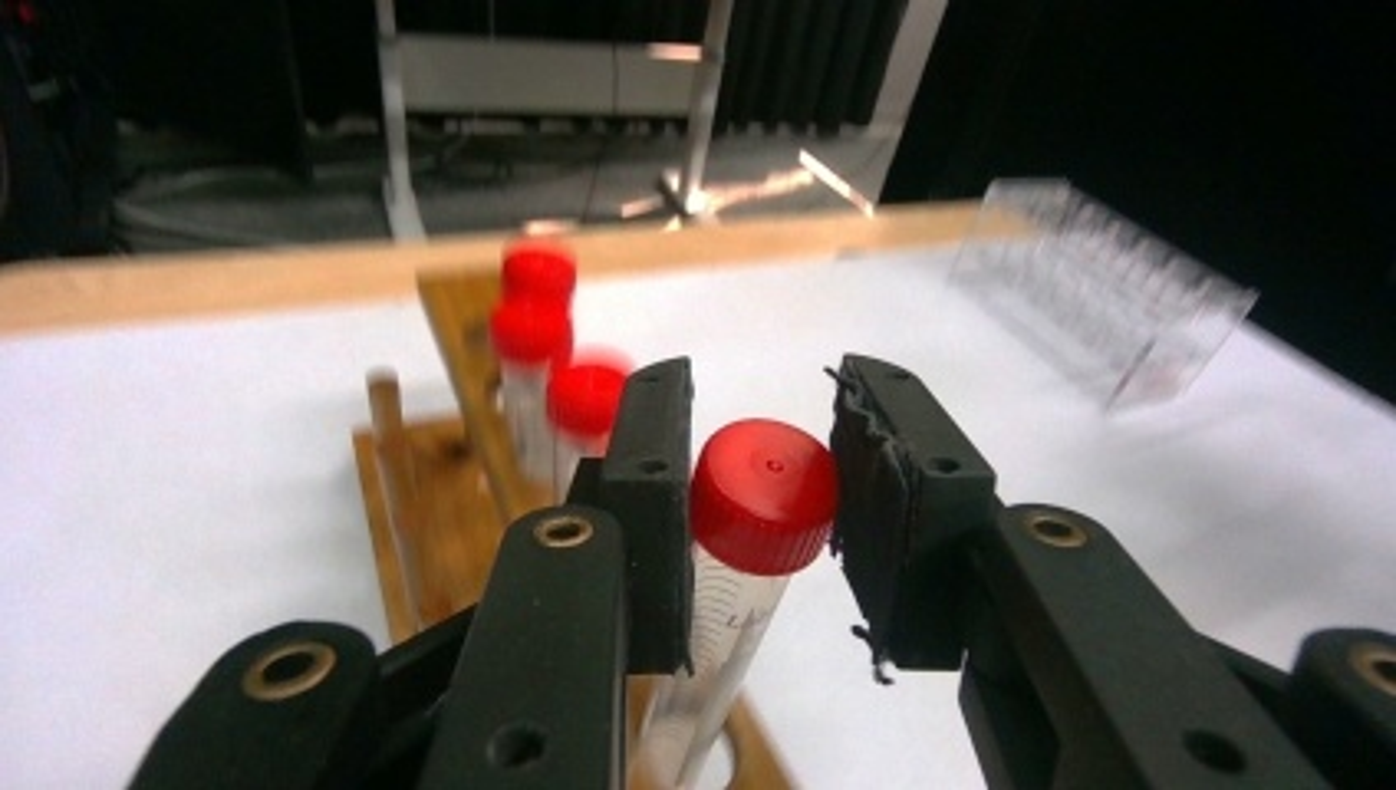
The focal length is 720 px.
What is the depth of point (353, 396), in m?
0.332
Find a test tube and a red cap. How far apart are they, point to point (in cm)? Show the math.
Test tube: pixel (531, 324), depth ≈ 17.6 cm
Red cap: pixel (762, 501), depth ≈ 8.7 cm
Gap in the image plane ≈ 5.7 cm
Depth gap = 17.6 - 8.7 = 8.9 cm
Straight-line distance = √(gap in the image plane² + depth gap²) = √(5.7² + 8.9²) = 10.6 cm
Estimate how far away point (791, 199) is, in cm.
212.3
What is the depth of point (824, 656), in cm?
27.0
